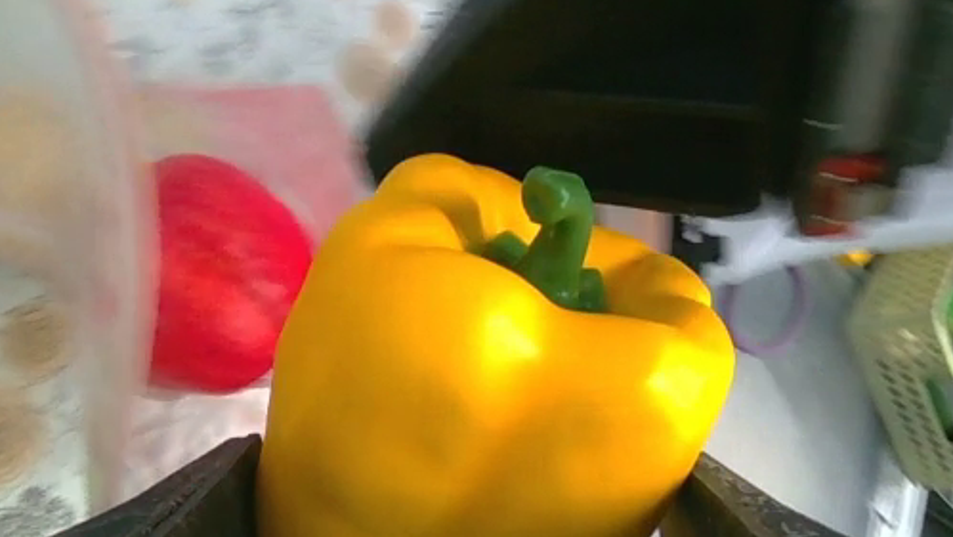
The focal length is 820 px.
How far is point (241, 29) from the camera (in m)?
0.400
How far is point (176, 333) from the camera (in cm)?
26.5
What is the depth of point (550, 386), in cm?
10.8
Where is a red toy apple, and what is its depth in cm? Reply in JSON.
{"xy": [237, 249], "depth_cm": 26.7}
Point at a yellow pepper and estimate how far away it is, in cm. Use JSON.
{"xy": [508, 356], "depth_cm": 10.6}
